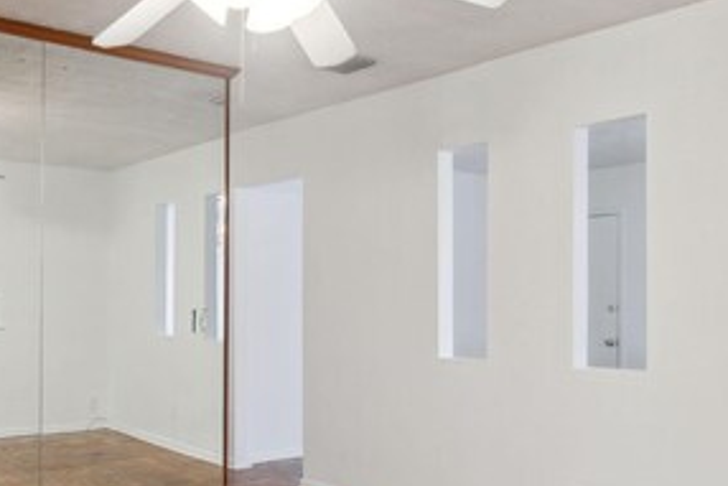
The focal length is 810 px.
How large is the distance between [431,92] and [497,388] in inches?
61.7

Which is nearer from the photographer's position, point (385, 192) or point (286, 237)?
point (385, 192)

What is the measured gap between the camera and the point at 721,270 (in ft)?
10.9

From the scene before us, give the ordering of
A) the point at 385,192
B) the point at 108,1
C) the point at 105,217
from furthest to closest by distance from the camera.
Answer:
1. the point at 385,192
2. the point at 105,217
3. the point at 108,1

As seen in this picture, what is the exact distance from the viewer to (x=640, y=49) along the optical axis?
3.62 meters

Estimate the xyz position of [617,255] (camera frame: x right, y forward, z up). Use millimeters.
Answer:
(2015, 6896, -131)

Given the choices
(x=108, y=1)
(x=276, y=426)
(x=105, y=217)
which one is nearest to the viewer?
(x=108, y=1)

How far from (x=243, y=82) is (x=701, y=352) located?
2582mm

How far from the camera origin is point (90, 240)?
12.2 feet

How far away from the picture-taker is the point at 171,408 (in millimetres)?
4065

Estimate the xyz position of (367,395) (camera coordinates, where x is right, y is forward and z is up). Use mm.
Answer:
(9, 4607, -879)

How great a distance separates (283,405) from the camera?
5.94 metres

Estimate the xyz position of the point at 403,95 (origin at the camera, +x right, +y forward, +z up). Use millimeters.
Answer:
(191, 4549, 783)

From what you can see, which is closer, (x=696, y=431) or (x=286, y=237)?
(x=696, y=431)

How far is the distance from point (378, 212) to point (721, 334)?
195cm

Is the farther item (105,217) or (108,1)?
(105,217)

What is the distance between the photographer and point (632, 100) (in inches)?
143

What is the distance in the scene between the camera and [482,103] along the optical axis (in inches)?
164

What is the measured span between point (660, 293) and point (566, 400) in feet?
2.05

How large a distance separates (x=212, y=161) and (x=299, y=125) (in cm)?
91

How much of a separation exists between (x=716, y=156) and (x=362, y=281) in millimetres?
1989

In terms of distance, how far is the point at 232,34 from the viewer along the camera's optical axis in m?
3.70

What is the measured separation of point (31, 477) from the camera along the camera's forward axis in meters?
3.39
